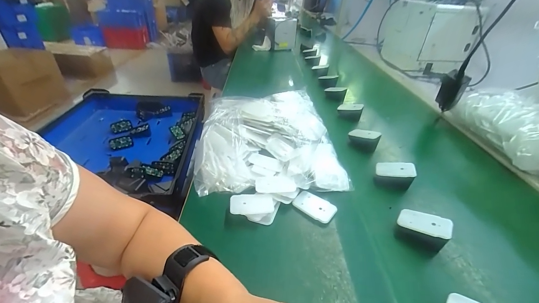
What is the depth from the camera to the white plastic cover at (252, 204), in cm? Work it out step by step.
Edge pixels: (229, 205), (274, 204)
True size parallel to the image plane ≈ 7.2 cm
Size in pixels = √((274 − 229)² + (205 − 204)²) = 45 px
Focal length ≈ 240 px
Depth = focal length × true size / size in pixels = 240 × 7.2 / 45 = 38.4 cm
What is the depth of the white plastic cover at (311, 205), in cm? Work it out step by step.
Edge pixels: (297, 195), (332, 217)
True size parallel to the image plane ≈ 7.1 cm
Size in pixels = √((332 − 297)² + (217 − 195)²) = 41 px
Depth = focal length × true size / size in pixels = 240 × 7.1 / 41 = 41.6 cm
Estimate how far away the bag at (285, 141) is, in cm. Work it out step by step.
Edge pixels: (194, 184), (350, 179)
True size parallel to the image plane ≈ 34.6 cm
Size in pixels = √((350 − 194)² + (184 − 179)²) = 156 px
Depth = focal length × true size / size in pixels = 240 × 34.6 / 156 = 53.2 cm
